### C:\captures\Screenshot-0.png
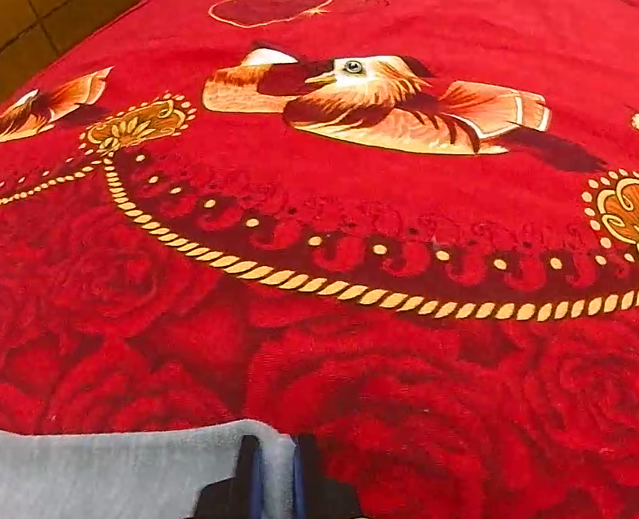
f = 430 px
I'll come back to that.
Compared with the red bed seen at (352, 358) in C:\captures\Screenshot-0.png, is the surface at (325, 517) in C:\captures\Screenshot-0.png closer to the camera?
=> yes
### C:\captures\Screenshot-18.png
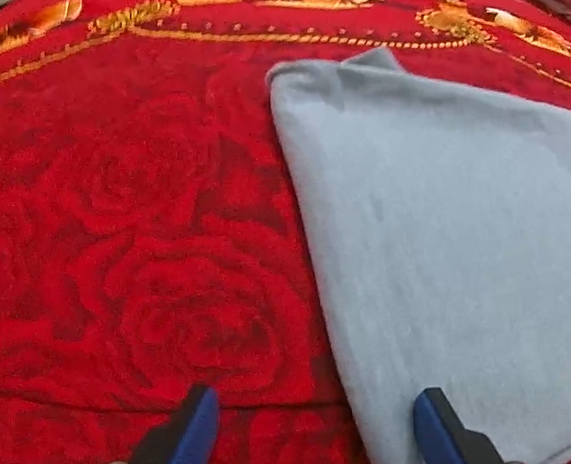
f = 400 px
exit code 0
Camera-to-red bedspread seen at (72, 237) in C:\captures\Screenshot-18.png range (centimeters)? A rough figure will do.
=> 15 cm
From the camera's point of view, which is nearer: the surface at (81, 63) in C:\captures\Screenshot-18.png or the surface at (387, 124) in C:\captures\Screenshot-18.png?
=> the surface at (387, 124) in C:\captures\Screenshot-18.png
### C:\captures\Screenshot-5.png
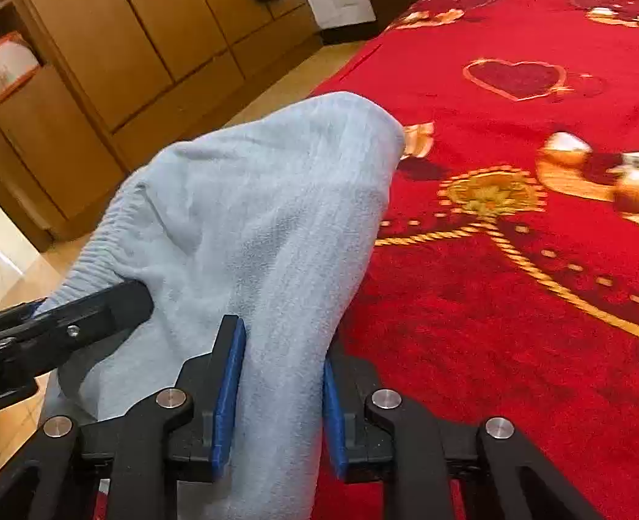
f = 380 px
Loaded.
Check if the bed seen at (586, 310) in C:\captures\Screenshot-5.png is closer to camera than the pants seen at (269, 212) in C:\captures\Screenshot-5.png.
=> no
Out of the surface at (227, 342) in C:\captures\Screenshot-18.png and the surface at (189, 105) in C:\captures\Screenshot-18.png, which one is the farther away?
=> the surface at (189, 105) in C:\captures\Screenshot-18.png
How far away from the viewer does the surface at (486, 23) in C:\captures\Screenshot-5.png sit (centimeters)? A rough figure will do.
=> 58 cm
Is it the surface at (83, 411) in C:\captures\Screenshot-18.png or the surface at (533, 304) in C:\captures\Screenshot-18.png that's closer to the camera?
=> the surface at (83, 411) in C:\captures\Screenshot-18.png
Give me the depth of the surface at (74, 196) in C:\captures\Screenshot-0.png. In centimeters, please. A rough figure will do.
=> 21 cm
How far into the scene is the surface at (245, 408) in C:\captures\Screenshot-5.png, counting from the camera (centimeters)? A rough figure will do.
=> 9 cm
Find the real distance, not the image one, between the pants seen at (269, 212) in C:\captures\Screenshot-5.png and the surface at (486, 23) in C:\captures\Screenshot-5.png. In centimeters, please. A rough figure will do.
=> 72 cm
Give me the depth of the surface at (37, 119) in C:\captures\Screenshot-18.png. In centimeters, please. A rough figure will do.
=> 20 cm
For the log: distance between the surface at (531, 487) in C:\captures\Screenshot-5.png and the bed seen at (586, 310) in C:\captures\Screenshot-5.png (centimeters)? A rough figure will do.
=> 17 cm
